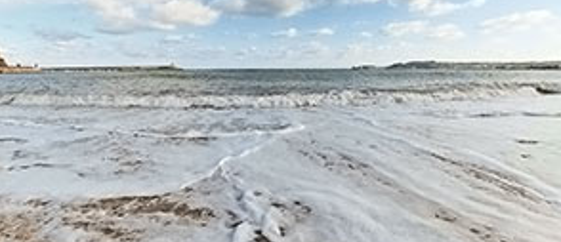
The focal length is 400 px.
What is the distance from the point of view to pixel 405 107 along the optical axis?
16041 millimetres

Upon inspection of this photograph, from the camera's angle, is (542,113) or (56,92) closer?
(542,113)

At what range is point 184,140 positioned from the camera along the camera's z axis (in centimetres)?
946

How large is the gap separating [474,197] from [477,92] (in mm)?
18853

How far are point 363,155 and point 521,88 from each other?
21143mm

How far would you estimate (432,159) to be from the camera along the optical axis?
23.1ft

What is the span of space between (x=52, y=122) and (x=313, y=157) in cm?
923

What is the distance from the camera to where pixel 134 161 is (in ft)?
23.9

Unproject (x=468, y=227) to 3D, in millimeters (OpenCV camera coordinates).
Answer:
(1904, 1038, 4128)

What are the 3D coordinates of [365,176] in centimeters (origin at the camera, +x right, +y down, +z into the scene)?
(130, 79, 613)

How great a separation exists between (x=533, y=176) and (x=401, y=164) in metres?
1.87

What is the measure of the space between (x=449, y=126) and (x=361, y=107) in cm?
602

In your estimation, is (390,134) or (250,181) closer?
(250,181)

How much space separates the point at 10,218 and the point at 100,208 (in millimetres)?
886

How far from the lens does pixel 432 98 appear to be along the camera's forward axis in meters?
20.1

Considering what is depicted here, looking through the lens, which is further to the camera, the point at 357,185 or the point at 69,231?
the point at 357,185

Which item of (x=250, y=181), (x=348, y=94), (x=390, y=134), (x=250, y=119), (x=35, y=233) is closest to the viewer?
(x=35, y=233)

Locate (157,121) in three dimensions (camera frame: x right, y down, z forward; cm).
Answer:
(-392, -10, 1288)

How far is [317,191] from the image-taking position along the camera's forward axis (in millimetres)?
5450

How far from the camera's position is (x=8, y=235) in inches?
162

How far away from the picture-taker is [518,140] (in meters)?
8.61

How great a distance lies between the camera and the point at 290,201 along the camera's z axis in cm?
511

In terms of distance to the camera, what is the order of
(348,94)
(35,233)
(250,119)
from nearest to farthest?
(35,233), (250,119), (348,94)
